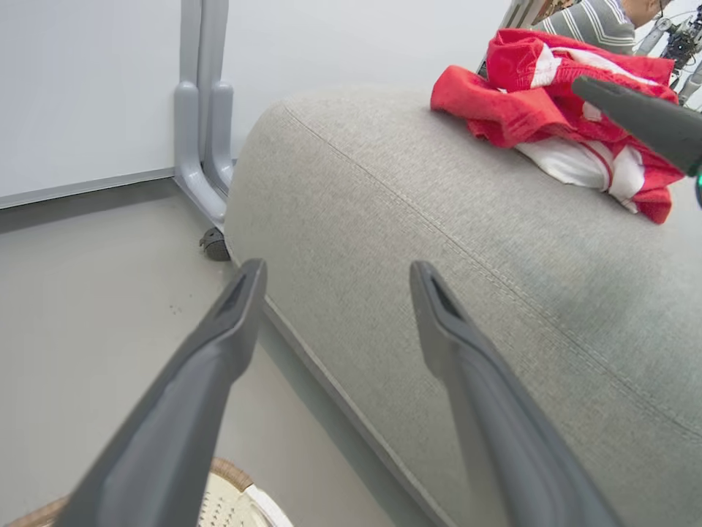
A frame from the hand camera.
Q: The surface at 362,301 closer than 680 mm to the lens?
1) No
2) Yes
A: 2) Yes
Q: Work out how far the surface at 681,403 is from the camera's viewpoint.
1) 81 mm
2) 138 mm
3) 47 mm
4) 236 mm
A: 4) 236 mm
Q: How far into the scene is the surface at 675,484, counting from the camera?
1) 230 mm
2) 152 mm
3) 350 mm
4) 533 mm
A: 1) 230 mm
